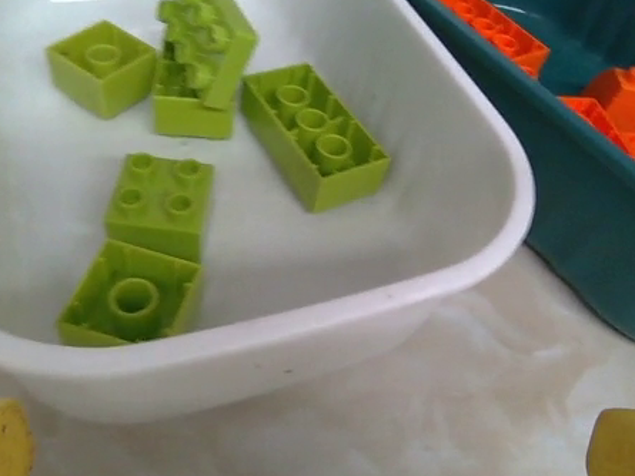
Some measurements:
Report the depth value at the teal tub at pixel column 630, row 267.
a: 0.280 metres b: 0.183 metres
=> b: 0.183 metres
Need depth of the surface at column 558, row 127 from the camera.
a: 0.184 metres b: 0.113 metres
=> a: 0.184 metres
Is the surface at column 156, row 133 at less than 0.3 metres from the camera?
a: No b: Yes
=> b: Yes
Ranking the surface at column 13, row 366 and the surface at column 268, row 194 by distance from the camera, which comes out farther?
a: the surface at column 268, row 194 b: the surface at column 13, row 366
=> a: the surface at column 268, row 194
